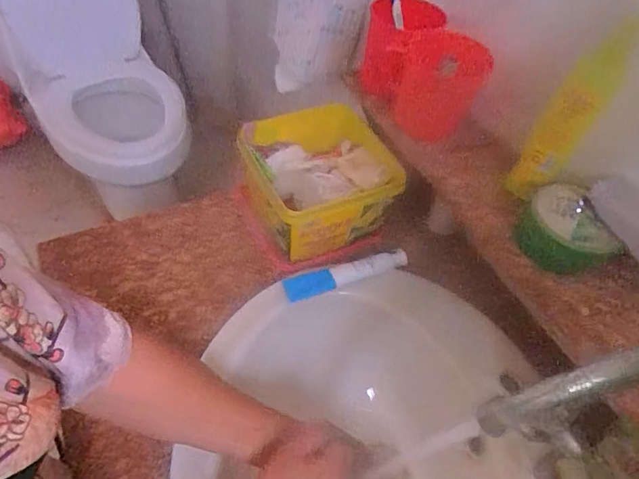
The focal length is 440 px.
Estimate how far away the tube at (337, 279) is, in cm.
61.3
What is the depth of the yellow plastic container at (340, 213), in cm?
65.0
